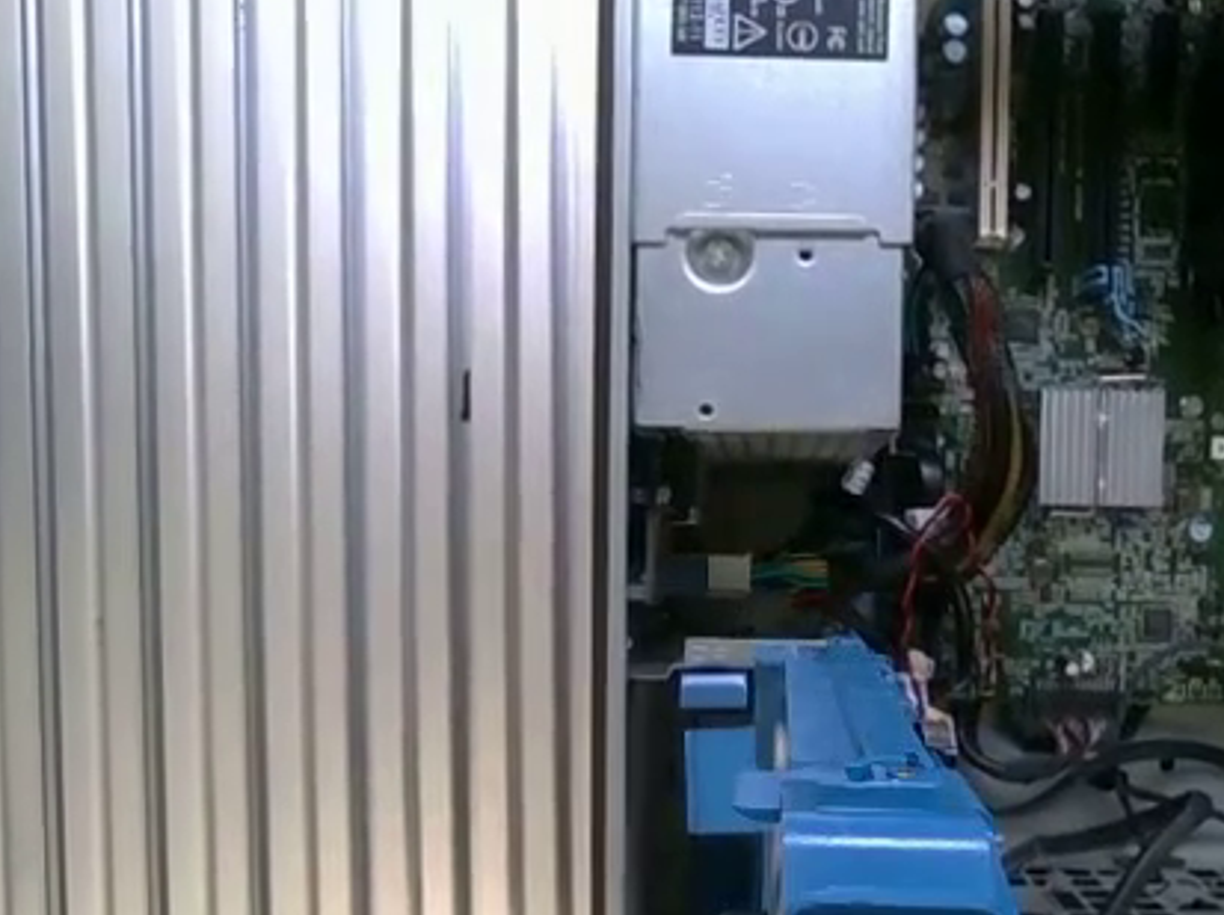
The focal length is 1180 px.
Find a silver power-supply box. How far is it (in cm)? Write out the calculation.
Pixel: (772, 161)
Endpoints: (635, 165), (911, 169)
Span in the image = √((911 − 635)² + (169 − 165)²) = 276 px
True span ≈ 6.4 cm
Depth = focal length × true span ÷ span in the image = 1180 × 6.4 ÷ 276 = 27.4 cm
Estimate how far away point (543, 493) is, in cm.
44.5
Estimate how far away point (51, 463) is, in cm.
43.6
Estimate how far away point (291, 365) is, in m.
0.437
